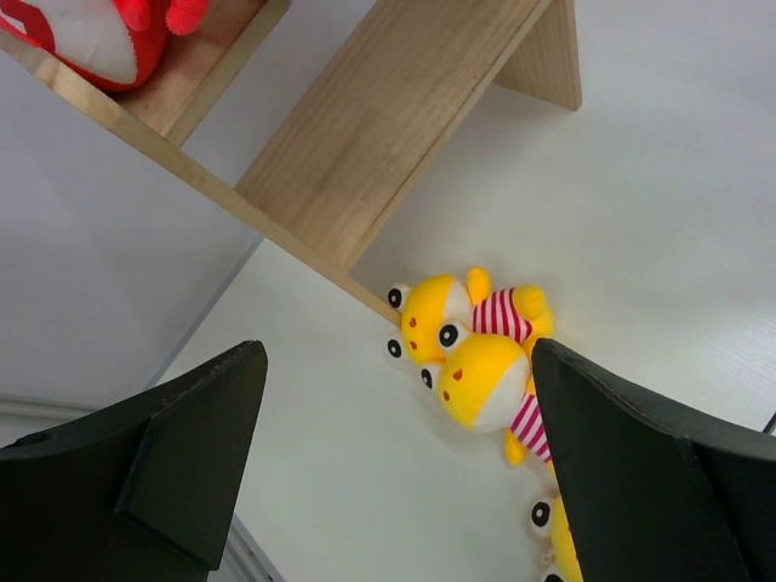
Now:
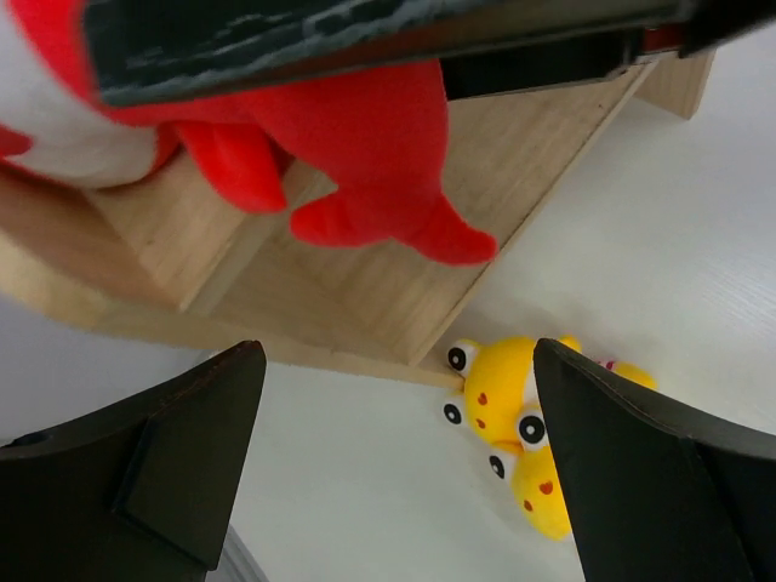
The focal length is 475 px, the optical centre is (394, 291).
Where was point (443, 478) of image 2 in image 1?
[390, 409]
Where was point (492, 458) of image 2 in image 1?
[423, 372]
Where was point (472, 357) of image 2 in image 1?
[406, 294]
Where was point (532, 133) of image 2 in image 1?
[429, 99]
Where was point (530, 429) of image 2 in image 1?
[446, 335]
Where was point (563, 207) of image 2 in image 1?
[483, 184]
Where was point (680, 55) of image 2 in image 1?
moved
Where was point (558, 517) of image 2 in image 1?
[470, 399]
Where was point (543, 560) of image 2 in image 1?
[473, 466]
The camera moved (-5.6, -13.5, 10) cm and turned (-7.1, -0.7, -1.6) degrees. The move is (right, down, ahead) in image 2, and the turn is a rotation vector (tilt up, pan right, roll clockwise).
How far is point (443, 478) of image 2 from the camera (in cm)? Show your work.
Same point in image 1: (390, 409)
Lens distortion: small
With the camera's turn undone = (390, 409) rotated by (7.1, 0.7, 1.6) degrees = (393, 348)
Parallax in y = 348 − 478 = -130 px
Pixels from centre = 348 − 291 = 57 px
Depth = (focal length × move down − pixels from centre × move ahead) ÷ parallax = (475 × (-13.5) − 57 × 10) ÷ (-130) = (-6412.5 − 570) ÷ (-130) = -6982.5 ÷ (-130) = 53.7 cm
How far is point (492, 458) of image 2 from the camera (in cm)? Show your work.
Same point in image 1: (423, 372)
Lens distortion: small
With the camera's turn undone = (423, 372) rotated by (7.1, 0.7, 1.6) degrees = (427, 313)
Parallax in y = 313 − 458 = -145 px
Pixels from centre = 313 − 291 = 22 px
Depth = (focal length × move down − pixels from centre × move ahead) ÷ parallax = (475 × (-13.5) − 22 × 10) ÷ (-145) = (-6412.5 − 220) ÷ (-145) = -6632.5 ÷ (-145) = 45.7 cm
